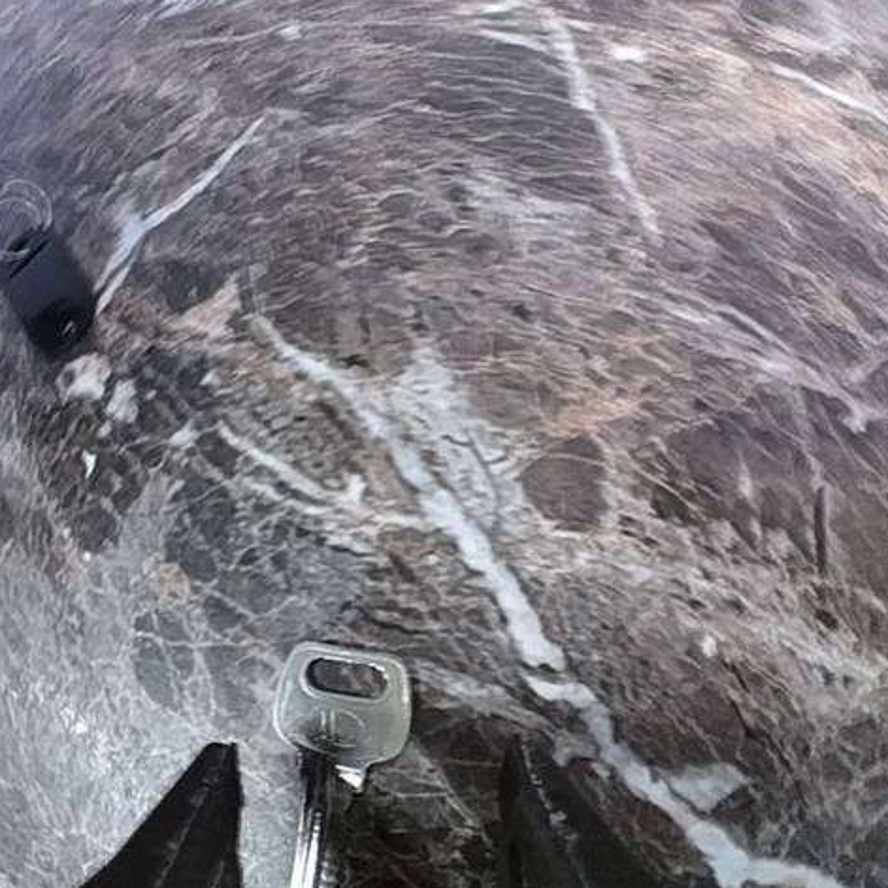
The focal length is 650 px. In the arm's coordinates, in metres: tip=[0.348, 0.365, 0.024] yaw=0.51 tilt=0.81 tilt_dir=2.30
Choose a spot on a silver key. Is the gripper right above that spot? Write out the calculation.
Silver key: pixel (345, 732)
Where the gripper would land: (383, 765)
Gap right in the picture ~ -0.006 m
Gap up in the picture ~ 0.006 m
Picture right, in the arm's axes = (cos(yaw), sin(yaw)) = (cos(0.51), sin(0.51)) = (0.873, 0.488)
Picture up, in the arm's axes = (-sin(yaw), cos(yaw)) = (-0.488, 0.873)
Move = gap right * picture right + gap up * picture up = -0.006 * (0.873, 0.488) + 0.006 * (-0.488, 0.873) = (-0.008, 0.002) m
Goal = tip + move = (0.348, 0.365) + (-0.008, 0.002) = (0.340, 0.367) m
Length of the move = sqrt((-0.008)**2 + 0.002**2) = 0.008 m
Lined up (within 0.02 m)? 0.008 < 0.02, so yes
